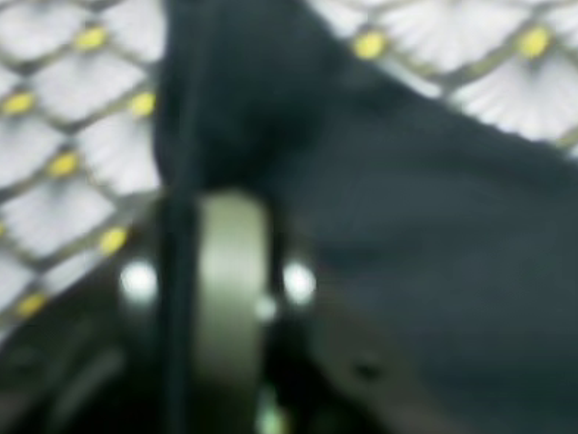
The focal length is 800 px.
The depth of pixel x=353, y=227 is one hundred eighty-seven millimetres.
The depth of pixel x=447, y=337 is one hundred seventy-four millimetres.
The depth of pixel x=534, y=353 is one hundred seventy-one millimetres.
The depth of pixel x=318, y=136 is one hundred ninety-seven millimetres.
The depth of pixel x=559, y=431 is one hundred sixty-four millimetres.
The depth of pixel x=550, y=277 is one hundred seventy-eight millimetres.
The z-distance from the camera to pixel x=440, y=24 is two hundred nineteen millimetres.
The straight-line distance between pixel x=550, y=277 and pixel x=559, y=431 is thirty-three millimetres.
